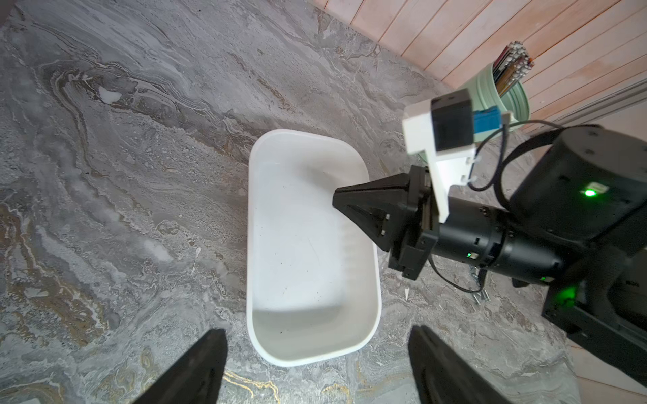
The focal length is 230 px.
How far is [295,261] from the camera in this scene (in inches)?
11.99

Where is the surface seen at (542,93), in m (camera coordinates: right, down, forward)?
(0.603, -0.286, 0.609)

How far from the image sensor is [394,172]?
1.381 ft

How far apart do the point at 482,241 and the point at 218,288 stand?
0.268 m

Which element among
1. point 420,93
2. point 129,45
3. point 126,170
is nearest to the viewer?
point 126,170

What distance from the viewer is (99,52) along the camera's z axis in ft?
0.871

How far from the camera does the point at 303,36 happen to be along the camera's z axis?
1.311 ft

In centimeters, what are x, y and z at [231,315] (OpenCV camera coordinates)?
(-10.0, 11.9, 26.2)

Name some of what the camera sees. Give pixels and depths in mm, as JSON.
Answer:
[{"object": "desktop", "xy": [122, 174], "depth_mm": 248}]

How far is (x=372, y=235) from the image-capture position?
0.226 metres

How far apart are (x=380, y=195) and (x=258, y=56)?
0.969 ft

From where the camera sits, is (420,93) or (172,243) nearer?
(172,243)

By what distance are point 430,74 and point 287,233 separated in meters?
0.508

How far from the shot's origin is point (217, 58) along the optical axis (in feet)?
1.066

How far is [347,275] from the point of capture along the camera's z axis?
1.082ft

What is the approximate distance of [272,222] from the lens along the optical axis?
0.992 feet

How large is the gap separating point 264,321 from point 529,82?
80.6cm

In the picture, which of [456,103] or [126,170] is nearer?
[456,103]
